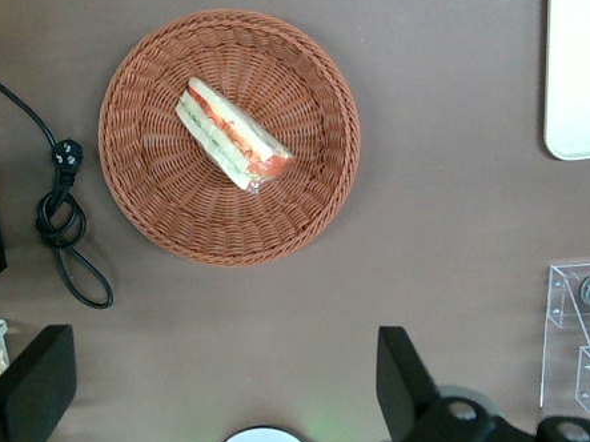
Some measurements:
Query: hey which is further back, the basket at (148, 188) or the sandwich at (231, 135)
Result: The basket
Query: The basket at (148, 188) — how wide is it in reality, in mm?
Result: 292 mm
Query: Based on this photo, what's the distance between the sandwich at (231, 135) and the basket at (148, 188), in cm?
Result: 15.2 cm
